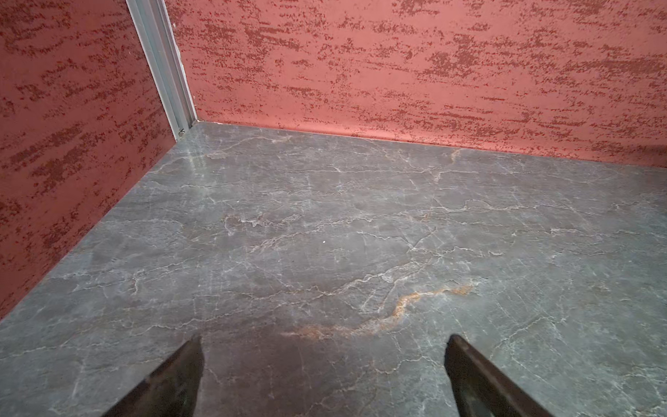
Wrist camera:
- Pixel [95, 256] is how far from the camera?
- 21.8 centimetres
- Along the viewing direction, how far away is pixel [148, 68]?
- 36.5 centimetres
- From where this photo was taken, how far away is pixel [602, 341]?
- 20.5 centimetres
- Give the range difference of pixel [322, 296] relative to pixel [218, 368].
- 4.5 centimetres
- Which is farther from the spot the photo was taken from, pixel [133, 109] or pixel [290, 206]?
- Pixel [133, 109]
